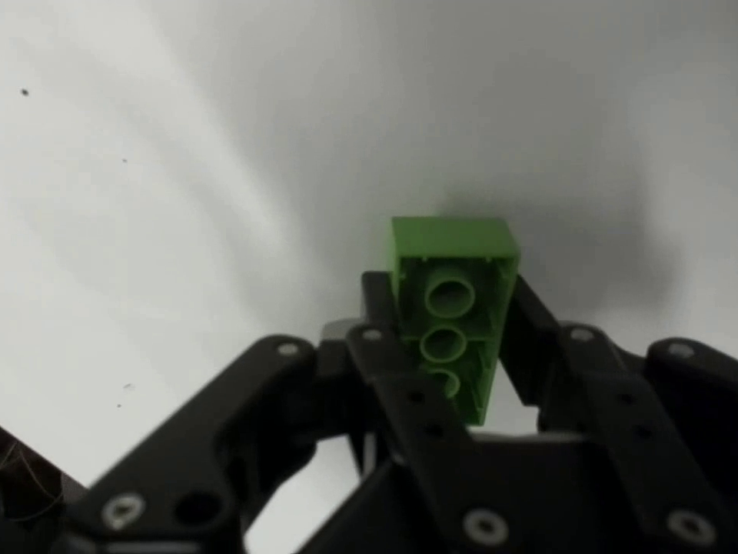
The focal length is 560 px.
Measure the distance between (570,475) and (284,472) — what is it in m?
0.058

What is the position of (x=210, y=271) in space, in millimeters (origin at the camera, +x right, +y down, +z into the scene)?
(-54, -2, 188)

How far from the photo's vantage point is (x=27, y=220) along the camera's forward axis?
0.585 feet

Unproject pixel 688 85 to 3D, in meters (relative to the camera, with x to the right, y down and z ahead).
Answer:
(0.083, -0.050, 0.152)

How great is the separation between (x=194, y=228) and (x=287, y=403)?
88 millimetres

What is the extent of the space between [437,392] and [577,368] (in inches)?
1.38

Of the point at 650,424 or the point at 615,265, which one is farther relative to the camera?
the point at 615,265

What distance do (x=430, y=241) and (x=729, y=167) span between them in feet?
0.292

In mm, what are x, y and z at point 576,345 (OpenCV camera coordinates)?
(45, 15, 127)

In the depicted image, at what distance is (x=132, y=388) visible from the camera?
223 mm

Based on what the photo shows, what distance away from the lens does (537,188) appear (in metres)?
0.170

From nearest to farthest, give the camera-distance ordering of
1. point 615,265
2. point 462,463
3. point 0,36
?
point 462,463
point 0,36
point 615,265

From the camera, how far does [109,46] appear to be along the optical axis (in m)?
0.148

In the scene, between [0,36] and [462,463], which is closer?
[462,463]

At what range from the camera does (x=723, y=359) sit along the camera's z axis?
4.77 inches

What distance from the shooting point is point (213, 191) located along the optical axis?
0.563ft

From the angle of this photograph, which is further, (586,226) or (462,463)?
(586,226)

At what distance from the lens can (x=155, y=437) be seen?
0.091 metres

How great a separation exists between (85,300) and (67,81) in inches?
3.08

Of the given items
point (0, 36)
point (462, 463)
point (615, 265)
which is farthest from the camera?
point (615, 265)

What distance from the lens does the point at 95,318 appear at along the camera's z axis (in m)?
0.201

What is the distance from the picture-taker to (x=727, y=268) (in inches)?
7.21

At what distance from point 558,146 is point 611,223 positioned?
0.031 meters
